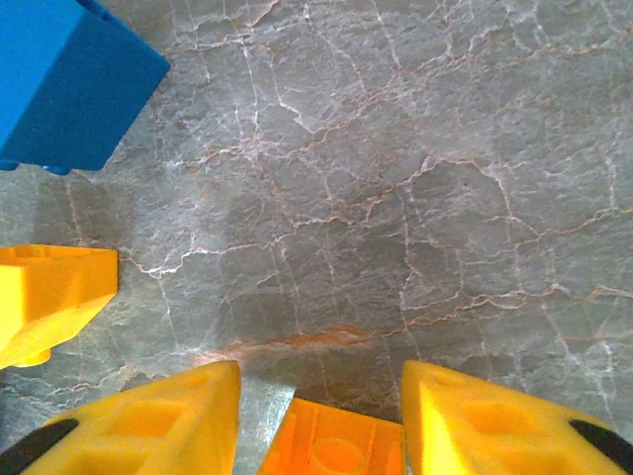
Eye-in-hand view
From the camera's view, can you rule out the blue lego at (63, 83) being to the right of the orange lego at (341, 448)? yes
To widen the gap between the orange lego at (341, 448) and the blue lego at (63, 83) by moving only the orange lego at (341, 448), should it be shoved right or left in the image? right
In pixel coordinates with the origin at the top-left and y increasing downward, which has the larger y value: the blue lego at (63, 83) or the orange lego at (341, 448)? the orange lego
